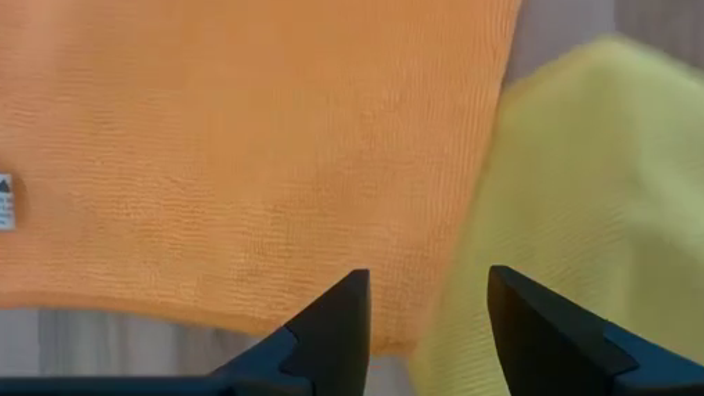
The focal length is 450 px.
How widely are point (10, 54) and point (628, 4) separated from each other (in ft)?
0.708

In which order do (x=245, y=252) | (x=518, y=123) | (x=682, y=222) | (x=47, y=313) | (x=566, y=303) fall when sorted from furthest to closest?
(x=47, y=313) → (x=245, y=252) → (x=518, y=123) → (x=682, y=222) → (x=566, y=303)

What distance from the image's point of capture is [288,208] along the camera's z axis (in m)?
0.156

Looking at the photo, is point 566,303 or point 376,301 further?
point 376,301

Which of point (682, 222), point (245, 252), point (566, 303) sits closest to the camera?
point (566, 303)

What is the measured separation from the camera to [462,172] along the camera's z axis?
5.60 inches

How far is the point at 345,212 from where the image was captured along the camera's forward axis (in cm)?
15.3

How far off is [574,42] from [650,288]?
8.3cm

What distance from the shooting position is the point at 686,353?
115 millimetres

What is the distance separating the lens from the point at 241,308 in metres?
0.155

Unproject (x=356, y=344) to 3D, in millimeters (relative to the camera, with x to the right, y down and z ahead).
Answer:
(1, 27, 84)

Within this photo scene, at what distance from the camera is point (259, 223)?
157 millimetres

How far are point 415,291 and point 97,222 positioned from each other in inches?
4.45

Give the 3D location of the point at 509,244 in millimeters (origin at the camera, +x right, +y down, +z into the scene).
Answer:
(48, 14, 133)

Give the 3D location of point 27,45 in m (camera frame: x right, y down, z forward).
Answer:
(-0.116, -0.055, 0.171)

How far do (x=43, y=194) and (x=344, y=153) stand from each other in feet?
0.351

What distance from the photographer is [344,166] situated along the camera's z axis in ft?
0.504

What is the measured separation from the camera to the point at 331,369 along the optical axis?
0.065 m

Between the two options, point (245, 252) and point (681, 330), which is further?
point (245, 252)

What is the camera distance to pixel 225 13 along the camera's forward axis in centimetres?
16.0

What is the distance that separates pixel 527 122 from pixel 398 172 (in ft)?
0.143

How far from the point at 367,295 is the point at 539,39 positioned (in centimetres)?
10.9
